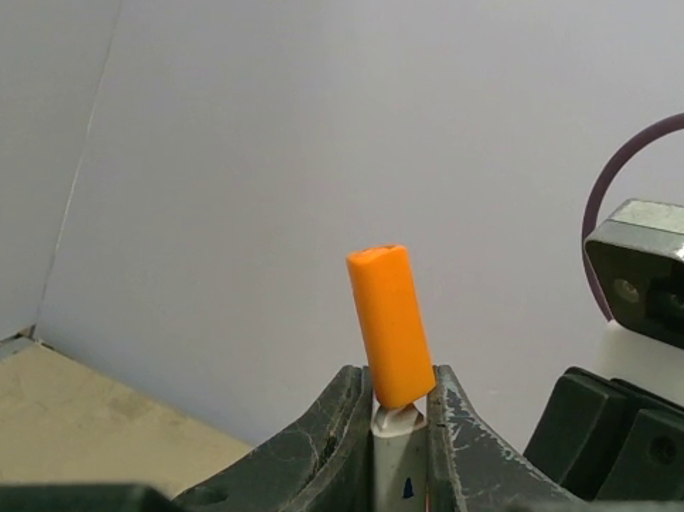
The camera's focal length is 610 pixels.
* **depth at the point at x=61, y=284 (millimeters):** 841
* **depth diff the point at x=47, y=183 - the point at x=666, y=174 (millimeters):** 144
* **depth reading for the point at x=475, y=283 (millimeters):** 689
* **closer one (the point at x=530, y=62, the point at x=102, y=55):** point at x=530, y=62
* **the point at x=472, y=385 depth estimate (millimeters):** 709
